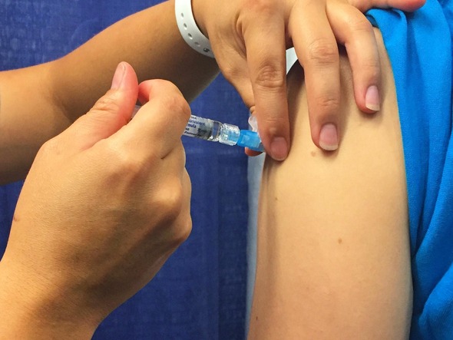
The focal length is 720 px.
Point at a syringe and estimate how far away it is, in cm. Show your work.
Pixel: (221, 133)
Edge pixels: (135, 111), (261, 143)
Size in pixels = sqrt((261 - 135)^2 + (143 - 111)^2) = 130 px
Real size: about 6.8 cm
Distance = focal length * real size / size in pixels = 720 * 6.8 / 130 = 37.7 cm
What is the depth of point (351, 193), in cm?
33.1
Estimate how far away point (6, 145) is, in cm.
48.0
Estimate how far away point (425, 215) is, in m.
0.331
